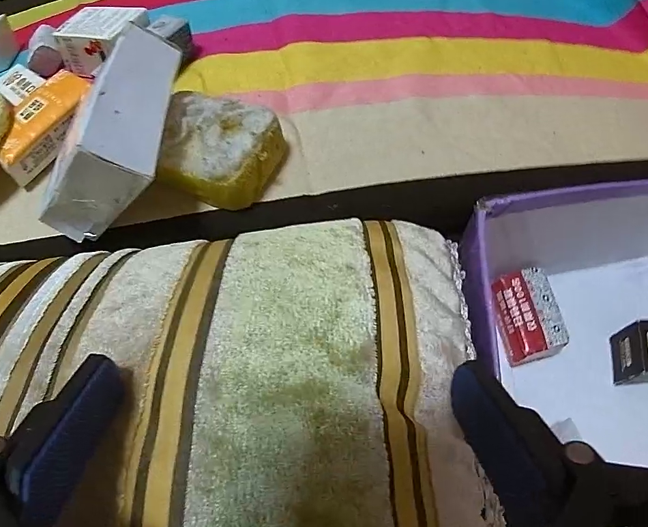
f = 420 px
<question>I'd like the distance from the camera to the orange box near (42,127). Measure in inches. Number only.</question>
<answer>7.6</answer>
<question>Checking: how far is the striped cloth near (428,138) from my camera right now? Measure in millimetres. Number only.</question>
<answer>218</answer>
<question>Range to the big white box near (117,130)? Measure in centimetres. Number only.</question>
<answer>14.5</answer>
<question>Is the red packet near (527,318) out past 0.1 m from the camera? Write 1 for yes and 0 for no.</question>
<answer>1</answer>
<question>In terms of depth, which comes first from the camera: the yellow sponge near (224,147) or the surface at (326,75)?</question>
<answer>yellow sponge near (224,147)</answer>
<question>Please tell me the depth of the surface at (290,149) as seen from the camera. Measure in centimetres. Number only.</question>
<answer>21.3</answer>
